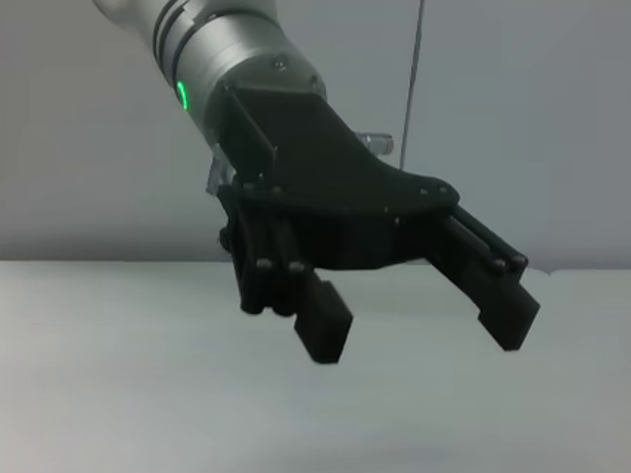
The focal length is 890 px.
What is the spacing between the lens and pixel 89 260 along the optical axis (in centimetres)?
84.7

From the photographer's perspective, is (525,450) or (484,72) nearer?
(525,450)

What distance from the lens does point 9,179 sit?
81.3 cm

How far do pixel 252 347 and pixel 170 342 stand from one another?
6.0 cm

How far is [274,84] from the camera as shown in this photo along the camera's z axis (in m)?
0.360

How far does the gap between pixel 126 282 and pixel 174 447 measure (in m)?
0.278

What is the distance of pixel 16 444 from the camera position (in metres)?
0.511

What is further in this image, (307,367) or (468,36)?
(468,36)

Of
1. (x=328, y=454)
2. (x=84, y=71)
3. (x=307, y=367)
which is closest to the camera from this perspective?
(x=328, y=454)

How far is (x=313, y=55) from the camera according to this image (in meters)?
0.834

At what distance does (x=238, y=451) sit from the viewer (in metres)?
0.515

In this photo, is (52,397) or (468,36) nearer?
(52,397)

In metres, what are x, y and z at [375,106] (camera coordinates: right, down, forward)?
(0.058, -0.125, 0.861)

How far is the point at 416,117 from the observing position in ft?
2.861

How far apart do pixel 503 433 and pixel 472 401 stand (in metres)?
0.044

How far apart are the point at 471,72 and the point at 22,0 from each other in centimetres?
41.4

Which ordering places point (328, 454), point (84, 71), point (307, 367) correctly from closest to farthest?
point (328, 454) → point (307, 367) → point (84, 71)

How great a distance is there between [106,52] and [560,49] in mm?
433

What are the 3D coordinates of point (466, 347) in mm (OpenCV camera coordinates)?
(117, 86, 693)

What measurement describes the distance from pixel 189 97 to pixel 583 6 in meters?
0.608

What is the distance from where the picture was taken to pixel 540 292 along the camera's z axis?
32.92 inches

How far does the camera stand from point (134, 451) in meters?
0.510

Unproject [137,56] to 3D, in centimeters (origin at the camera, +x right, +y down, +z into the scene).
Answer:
(-15.8, -16.0, 79.9)
